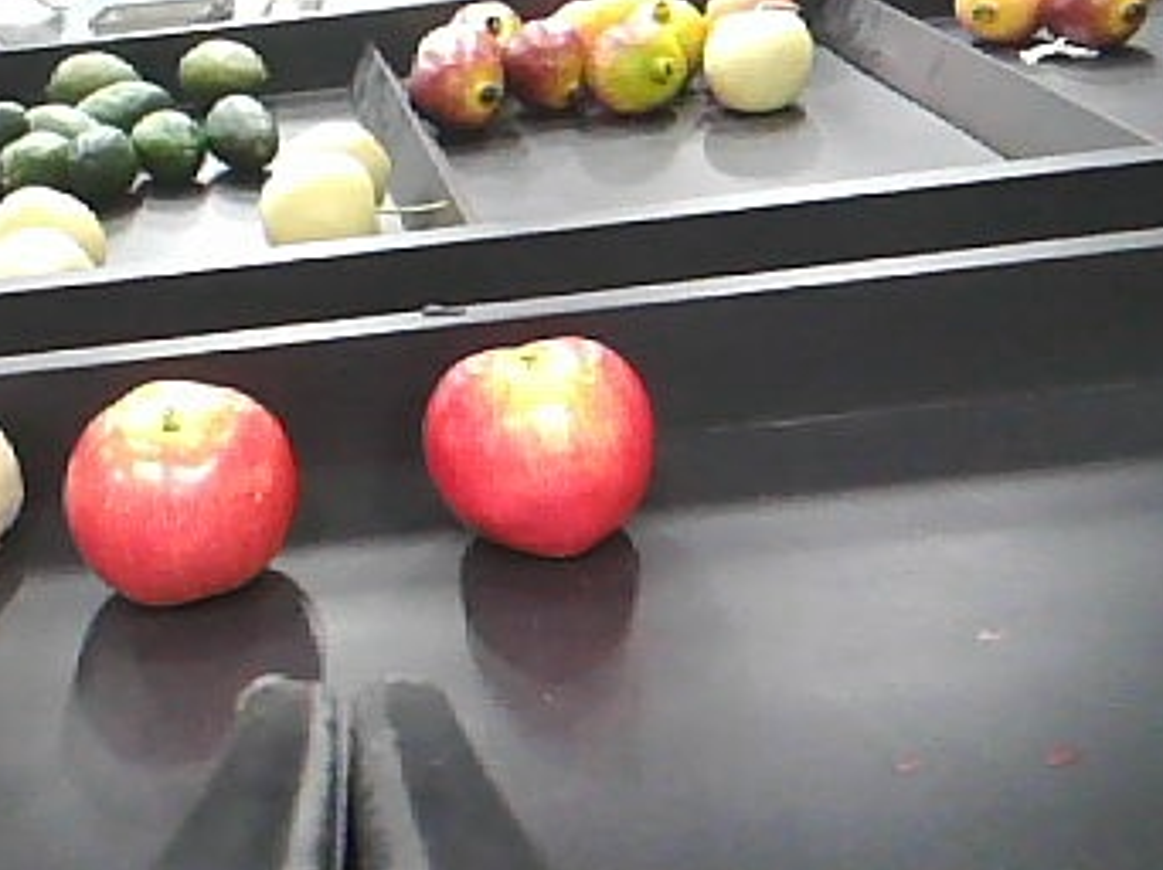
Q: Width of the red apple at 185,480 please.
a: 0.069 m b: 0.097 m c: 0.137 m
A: b
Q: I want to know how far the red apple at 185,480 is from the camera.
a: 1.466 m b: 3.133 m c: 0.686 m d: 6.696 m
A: c
